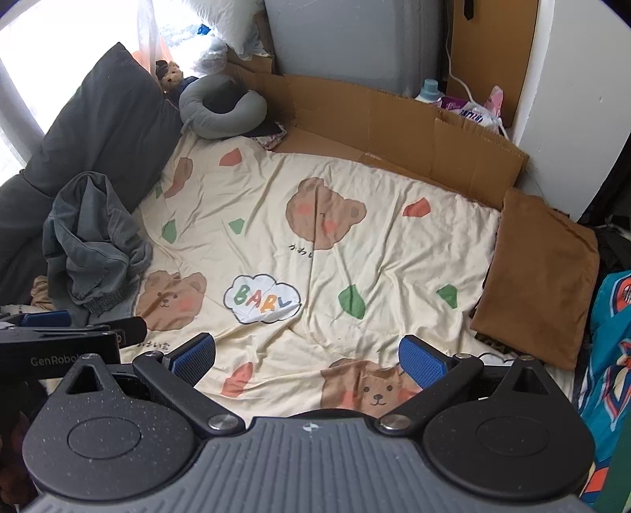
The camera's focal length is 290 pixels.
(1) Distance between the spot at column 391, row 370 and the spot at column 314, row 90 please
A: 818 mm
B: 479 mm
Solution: A
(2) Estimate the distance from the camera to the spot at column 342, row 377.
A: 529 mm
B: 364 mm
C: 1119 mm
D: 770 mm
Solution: A
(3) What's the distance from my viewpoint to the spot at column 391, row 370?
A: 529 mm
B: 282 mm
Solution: A
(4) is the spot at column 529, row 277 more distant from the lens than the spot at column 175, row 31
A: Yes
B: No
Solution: B
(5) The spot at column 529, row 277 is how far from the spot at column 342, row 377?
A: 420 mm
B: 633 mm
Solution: A
